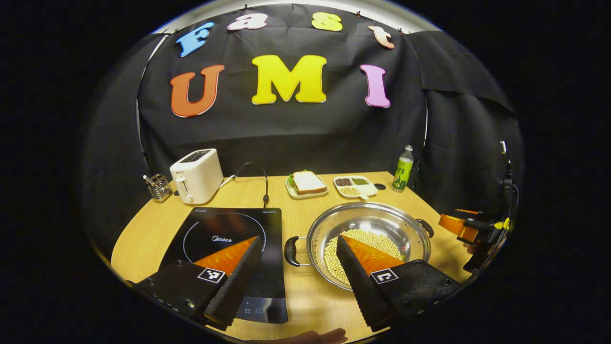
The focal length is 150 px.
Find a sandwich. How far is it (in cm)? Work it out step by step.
Pixel: (306, 182)
Endpoints: (292, 183), (321, 180)
Apparent size = √((321 - 292)² + (183 - 180)²) = 29 px
Physical size ≈ 10.8 cm
Depth = focal length × physical size / apparent size = 150 × 10.8 / 29 = 55.9 cm
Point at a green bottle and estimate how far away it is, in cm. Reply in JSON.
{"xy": [406, 159], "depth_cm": 45.3}
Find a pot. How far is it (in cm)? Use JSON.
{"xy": [372, 216], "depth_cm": 33.0}
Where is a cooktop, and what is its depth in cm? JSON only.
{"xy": [215, 227], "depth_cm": 29.6}
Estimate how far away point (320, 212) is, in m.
0.438
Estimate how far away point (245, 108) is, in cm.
58.8
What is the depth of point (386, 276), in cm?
6.2
